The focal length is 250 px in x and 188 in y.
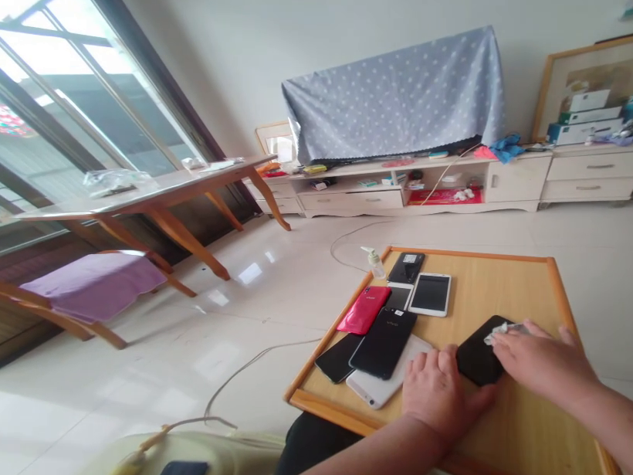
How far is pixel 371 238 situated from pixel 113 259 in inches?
60.28

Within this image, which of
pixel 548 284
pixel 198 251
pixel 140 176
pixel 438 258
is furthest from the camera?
pixel 140 176

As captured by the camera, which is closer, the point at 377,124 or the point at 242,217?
the point at 377,124

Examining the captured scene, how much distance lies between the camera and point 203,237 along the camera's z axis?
2.708m

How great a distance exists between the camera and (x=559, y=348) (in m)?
0.247

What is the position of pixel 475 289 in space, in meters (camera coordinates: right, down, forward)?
(0.359, 0.156, 0.491)

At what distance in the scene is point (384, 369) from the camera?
39.6 cm

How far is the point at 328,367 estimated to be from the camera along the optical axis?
44.0cm

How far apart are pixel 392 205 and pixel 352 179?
1.529ft

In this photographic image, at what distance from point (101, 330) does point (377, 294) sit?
1.664 metres

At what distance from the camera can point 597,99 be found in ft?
3.383

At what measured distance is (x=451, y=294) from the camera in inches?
19.65

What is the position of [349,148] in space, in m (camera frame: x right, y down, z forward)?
(0.265, -0.888, 1.861)

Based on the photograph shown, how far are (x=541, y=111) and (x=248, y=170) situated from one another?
1959 mm

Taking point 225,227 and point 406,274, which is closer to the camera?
point 406,274

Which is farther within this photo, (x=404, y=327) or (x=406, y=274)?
(x=406, y=274)

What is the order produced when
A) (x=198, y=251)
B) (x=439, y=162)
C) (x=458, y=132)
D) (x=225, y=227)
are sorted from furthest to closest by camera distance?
(x=225, y=227), (x=198, y=251), (x=439, y=162), (x=458, y=132)

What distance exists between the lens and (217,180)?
5.461 ft

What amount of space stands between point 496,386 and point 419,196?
177.9 cm

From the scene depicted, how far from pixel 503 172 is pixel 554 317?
143.9 centimetres

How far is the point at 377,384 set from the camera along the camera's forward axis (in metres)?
0.379

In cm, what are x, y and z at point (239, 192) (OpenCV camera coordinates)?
(-77.4, -64.5, 288.4)

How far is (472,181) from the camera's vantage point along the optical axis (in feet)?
5.866
